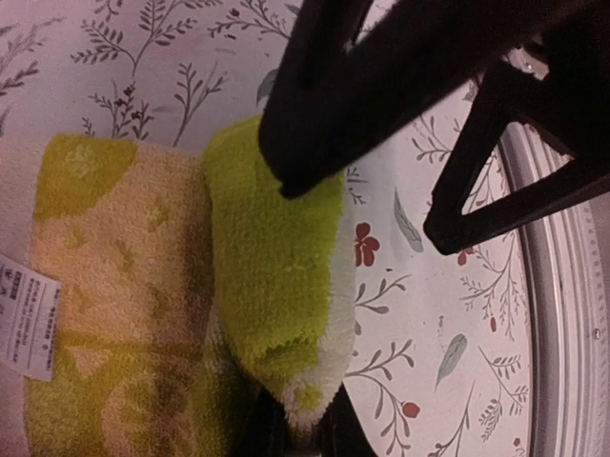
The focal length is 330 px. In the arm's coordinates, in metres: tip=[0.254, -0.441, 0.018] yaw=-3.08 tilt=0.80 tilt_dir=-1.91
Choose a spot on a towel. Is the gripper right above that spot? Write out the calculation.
Towel: pixel (200, 232)
Going straight down, the gripper lands at: (285, 377)
Offset right in the picture: about -0.033 m
Offset up in the picture: about 0.047 m
Picture right, in the arm's axes = (cos(yaw), sin(yaw)) = (cos(-3.08), sin(-3.08)) = (-0.998, -0.062)
Picture up, in the arm's axes = (-sin(yaw), cos(yaw)) = (0.062, -0.998)
Move = offset right * picture right + offset up * picture up = -0.033 * (-0.998, -0.062) + 0.047 * (0.062, -0.998) = (0.036, -0.045) m
Goal = tip + move = (0.254, -0.441) + (0.036, -0.045) = (0.290, -0.486) m
Length of the move = sqrt(0.036^2 + (-0.045)^2) = 0.058 m
Lined up (within 0.02 m)? 0.058 >= 0.02, so no
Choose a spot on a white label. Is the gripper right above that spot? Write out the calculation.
White label: pixel (29, 294)
Going straight down, the gripper lands at: (285, 377)
Offset right in the picture: about -0.084 m
Offset up in the picture: about 0.024 m
Picture right, in the arm's axes = (cos(yaw), sin(yaw)) = (cos(-3.08), sin(-3.08)) = (-0.998, -0.062)
Picture up, in the arm's axes = (-sin(yaw), cos(yaw)) = (0.062, -0.998)
Move = offset right * picture right + offset up * picture up = -0.084 * (-0.998, -0.062) + 0.024 * (0.062, -0.998) = (0.085, -0.019) m
Goal = tip + move = (0.254, -0.441) + (0.085, -0.019) = (0.339, -0.460) m
Length of the move = sqrt(0.085^2 + (-0.019)^2) = 0.087 m
Lined up (within 0.02 m)? 0.087 >= 0.02, so no
